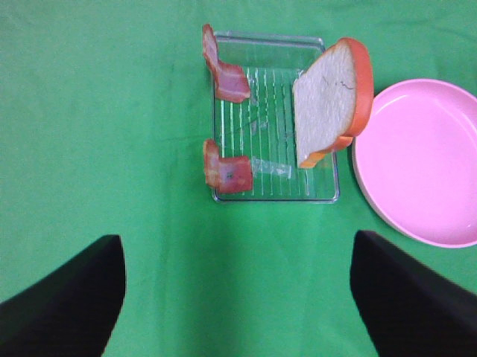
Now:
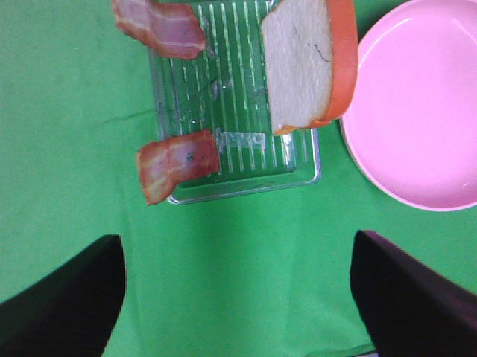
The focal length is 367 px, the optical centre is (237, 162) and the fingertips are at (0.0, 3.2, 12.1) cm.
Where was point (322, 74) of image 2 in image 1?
[347, 99]
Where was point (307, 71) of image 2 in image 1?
[334, 102]
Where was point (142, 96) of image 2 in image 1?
[196, 125]
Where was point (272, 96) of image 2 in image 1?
[299, 136]
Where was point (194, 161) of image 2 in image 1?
[232, 178]
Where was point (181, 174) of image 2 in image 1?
[221, 186]
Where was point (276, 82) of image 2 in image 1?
[305, 123]
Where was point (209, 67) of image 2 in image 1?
[250, 110]
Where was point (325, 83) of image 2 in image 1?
[349, 104]
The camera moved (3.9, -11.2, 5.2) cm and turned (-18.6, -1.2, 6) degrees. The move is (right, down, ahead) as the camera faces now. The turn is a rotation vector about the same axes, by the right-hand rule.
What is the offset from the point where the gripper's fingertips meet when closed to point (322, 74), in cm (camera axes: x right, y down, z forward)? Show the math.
In image 1: (347, 99)
Lens distortion: small
Without the rotation = (347, 99) rotated by (18.6, 1.2, -6) degrees = (355, -51)
Parallax in y = -51 - 74 = -125 px
Pixels from centre = -51 - 162 = -213 px
Depth = (focal length * move down - pixels from centre * move ahead) / parallax = (367 * (-11.2) - (-213) * 5.2) / (-125) = (-4110.4 - (-1107.6)) / (-125) = -3002.8 / (-125) = 24.0 cm
Right of the camera = (x - centre x) * depth / focal length = (322 - 237) * 24.0 / 367 = 5.6 cm
Down from the camera = (y - centre y) * depth / focal length = (74 - 162) * 24.0 / 367 = -5.8 cm
From the fingertips = (right, down, depth) - fingertips = (5.6, -5.8, 24.0) - (0.0, 3.2, 12.1) = (5.6, -9.0, 11.9) cm
Would the fingertips close on that exact spot? no
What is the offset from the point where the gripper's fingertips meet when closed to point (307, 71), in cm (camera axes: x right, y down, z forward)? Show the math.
In image 1: (334, 102)
Lens distortion: small
Without the rotation = (334, 102) rotated by (18.6, 1.2, -6) degrees = (340, -45)
Parallax in y = -45 - 71 = -116 px
Pixels from centre = -45 - 162 = -207 px
Depth = (focal length * move down - pixels from centre * move ahead) / parallax = (367 * (-11.2) - (-207) * 5.2) / (-116) = (-4110.4 - (-1076.4)) / (-116) = -3034 / (-116) = 26.2 cm
Right of the camera = (x - centre x) * depth / focal length = (307 - 237) * 26.2 / 367 = 5.0 cm
Down from the camera = (y - centre y) * depth / focal length = (71 - 162) * 26.2 / 367 = -6.5 cm
From the fingertips = (right, down, depth) - fingertips = (5.0, -6.5, 26.2) - (0.0, 3.2, 12.1) = (5.0, -9.7, 14.1) cm
Would the fingertips close on that exact spot? no
